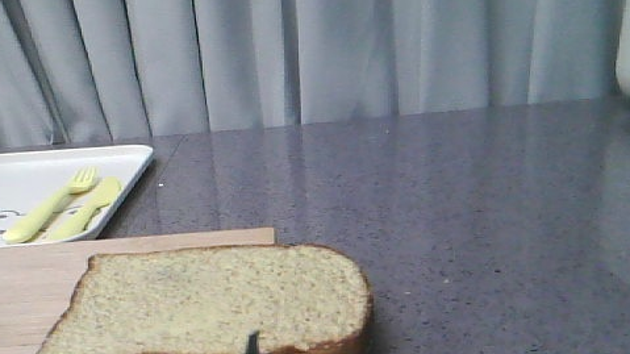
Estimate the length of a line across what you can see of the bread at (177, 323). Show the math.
Actual size ≈ 14.0 cm
Endpoints: (47, 337), (371, 304)
Size in the image = √((371 - 47)² + (337 - 304)²) = 326 px
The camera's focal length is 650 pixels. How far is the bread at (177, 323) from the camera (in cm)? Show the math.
Distance = focal length × actual size / size in the image = 650 × 14.0 / 326 = 27.9 cm
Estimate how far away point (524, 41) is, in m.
0.698
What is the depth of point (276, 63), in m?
0.737
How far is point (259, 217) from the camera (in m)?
0.485
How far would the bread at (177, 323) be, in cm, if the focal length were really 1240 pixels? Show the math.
Distance = focal length × actual size / size in the image = 1240 × 14.0 / 326 = 53.3 cm
